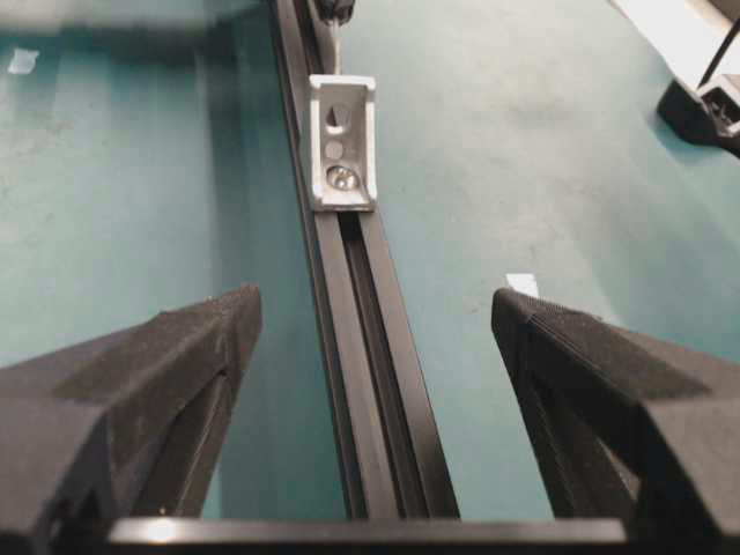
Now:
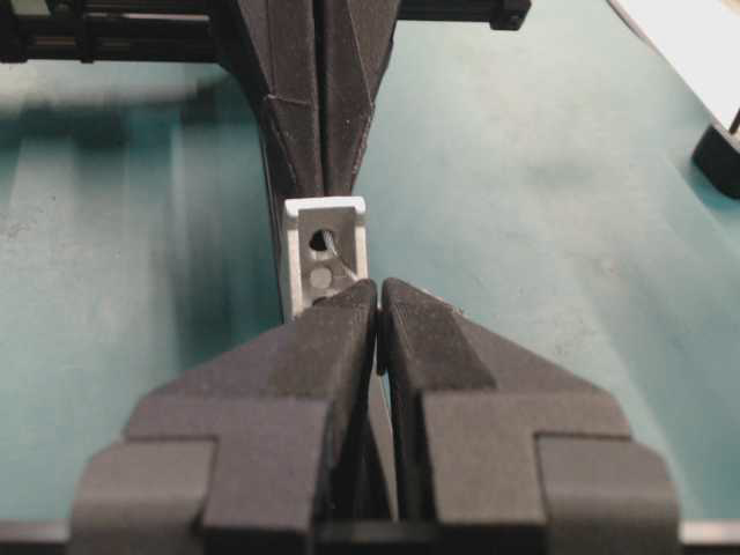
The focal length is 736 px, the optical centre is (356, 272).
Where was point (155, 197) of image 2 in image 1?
[182, 108]
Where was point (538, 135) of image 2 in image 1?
[520, 82]
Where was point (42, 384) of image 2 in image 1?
[89, 246]
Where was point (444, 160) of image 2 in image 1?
[437, 96]
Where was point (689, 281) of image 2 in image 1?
[648, 205]
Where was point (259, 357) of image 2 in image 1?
on the gripper
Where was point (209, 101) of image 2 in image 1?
[228, 34]
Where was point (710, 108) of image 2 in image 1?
[674, 70]
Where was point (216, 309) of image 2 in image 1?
[238, 199]
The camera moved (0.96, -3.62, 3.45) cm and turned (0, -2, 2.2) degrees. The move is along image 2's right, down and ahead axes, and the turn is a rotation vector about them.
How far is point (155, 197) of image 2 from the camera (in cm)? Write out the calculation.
Match in image 1: (182, 108)
Lens distortion: small
Corrected for the turn = (182, 108) rotated by (0, 2, -2.2) degrees = (203, 116)
Disparity in y = 116 - 197 = -81 px
Pixels from centre = 116 - 272 = -156 px
Depth = (focal length × move down - pixels from centre × move ahead) / disparity = (736 × (-3.62) - (-156) × 3.45) / (-81) = (-2664.32 - (-538.2)) / (-81) = -2126.12 / (-81) = 26.2 cm
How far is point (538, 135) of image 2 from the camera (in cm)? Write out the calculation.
Match in image 1: (520, 82)
Lens distortion: small
Corrected for the turn = (520, 82) rotated by (0, 2, -2.2) degrees = (540, 74)
Disparity in y = 74 - 135 = -61 px
Pixels from centre = 74 - 272 = -198 px
Depth = (focal length × move down - pixels from centre × move ahead) / disparity = (736 × (-3.62) - (-198) × 3.45) / (-61) = (-2664.32 - (-683.1)) / (-61) = -1981.22 / (-61) = 32.5 cm
